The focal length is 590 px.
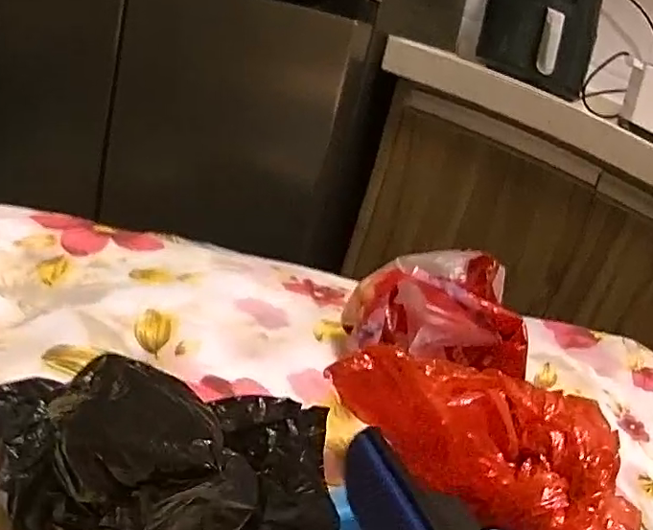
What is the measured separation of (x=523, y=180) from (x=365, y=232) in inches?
10.13

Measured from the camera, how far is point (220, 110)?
30.60 inches

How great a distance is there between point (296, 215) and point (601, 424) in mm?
605

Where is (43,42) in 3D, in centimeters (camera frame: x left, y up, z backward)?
(45.8, 39.1, -86.1)

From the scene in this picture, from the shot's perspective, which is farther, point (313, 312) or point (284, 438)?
point (313, 312)

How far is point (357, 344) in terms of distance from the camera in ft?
0.885

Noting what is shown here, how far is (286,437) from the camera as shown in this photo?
148mm

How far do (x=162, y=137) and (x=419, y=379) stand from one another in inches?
28.40

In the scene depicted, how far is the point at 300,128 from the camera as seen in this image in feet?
2.439

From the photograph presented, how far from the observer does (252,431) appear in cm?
14.7

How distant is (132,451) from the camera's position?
109 mm

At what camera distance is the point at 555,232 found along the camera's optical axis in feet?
2.571

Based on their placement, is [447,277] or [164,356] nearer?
[164,356]

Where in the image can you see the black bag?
[142, 484]

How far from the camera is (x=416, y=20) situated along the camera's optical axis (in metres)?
0.892

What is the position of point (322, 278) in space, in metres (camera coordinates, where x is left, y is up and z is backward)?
(0.002, -0.008, -0.376)

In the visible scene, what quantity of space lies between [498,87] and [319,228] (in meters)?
0.323

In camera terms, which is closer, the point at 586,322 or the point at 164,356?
the point at 164,356
